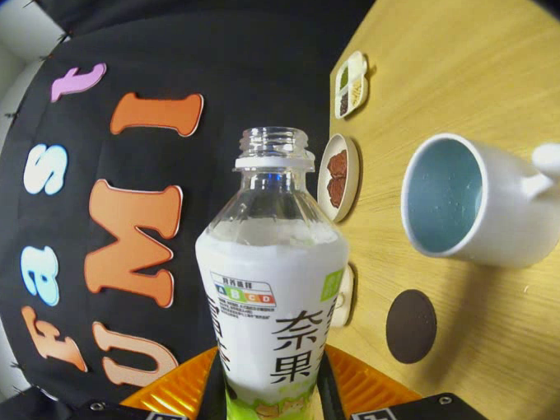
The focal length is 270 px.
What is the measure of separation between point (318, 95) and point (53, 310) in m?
1.085

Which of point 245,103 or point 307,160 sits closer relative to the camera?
point 307,160

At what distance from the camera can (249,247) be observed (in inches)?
3.11

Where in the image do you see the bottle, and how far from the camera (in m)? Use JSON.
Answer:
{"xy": [273, 291], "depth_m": 0.078}

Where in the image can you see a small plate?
(338,177)

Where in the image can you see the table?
(502, 53)

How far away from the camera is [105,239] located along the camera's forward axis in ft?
1.971

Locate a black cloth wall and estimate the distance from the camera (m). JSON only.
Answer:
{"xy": [231, 36], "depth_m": 0.670}

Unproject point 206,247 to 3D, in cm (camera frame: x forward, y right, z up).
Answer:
(8.4, -2.4, -1.4)

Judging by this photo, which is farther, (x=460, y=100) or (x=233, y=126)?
(x=233, y=126)

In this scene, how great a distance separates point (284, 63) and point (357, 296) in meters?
0.711

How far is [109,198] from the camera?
1.983 ft

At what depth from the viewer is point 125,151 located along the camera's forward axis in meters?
0.626

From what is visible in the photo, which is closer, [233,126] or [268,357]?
[268,357]

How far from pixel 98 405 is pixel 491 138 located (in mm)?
282

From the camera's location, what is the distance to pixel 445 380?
139 millimetres

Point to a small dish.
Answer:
[352,83]

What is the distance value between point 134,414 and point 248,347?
0.054m

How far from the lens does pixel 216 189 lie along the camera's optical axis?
630 mm

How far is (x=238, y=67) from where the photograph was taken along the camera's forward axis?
26.19 inches

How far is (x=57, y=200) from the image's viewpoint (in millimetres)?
605

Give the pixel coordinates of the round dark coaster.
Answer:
(411, 325)

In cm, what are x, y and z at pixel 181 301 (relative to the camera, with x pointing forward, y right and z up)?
(59.7, -24.3, -25.6)
